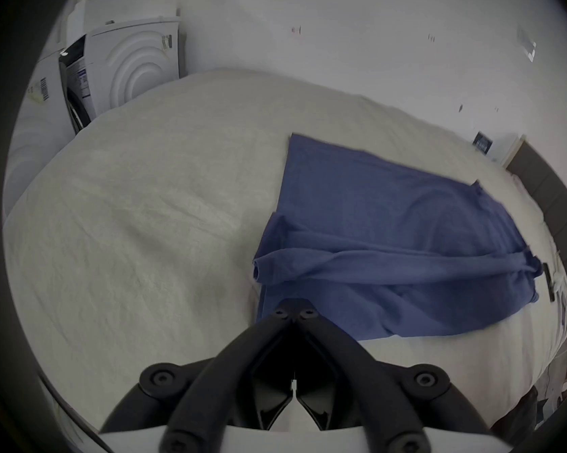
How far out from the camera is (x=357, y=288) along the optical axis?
0.17 m

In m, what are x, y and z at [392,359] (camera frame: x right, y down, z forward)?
(0.094, 0.122, 0.127)

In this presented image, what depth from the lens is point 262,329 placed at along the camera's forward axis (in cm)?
7.9

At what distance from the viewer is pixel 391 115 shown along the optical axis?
0.57 meters

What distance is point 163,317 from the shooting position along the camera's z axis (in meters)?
0.13

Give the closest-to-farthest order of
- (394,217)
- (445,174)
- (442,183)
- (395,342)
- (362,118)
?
(395,342), (394,217), (442,183), (445,174), (362,118)

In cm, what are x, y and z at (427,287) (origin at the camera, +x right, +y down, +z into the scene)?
(16.4, 7.4, 17.3)

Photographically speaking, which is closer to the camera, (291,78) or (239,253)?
(239,253)

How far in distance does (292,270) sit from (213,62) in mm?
1178

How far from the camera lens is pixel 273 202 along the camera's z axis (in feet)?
0.71

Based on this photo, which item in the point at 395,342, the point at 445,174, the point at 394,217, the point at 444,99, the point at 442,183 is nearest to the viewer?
the point at 395,342

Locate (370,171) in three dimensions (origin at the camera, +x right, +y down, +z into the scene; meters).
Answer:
(0.139, -0.087, 0.279)

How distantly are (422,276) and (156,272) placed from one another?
269 millimetres

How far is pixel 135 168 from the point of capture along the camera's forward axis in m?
0.22

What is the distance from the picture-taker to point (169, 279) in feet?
0.49

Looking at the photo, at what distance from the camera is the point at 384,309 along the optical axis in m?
0.15

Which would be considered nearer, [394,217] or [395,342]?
[395,342]

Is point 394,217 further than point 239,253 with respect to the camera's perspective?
Yes

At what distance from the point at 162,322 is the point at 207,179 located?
0.558 feet

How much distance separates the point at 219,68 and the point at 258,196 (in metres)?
1.00

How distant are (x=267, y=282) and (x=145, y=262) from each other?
11.9 cm

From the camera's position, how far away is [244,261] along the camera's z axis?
0.17 m

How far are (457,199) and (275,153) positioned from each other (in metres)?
0.36
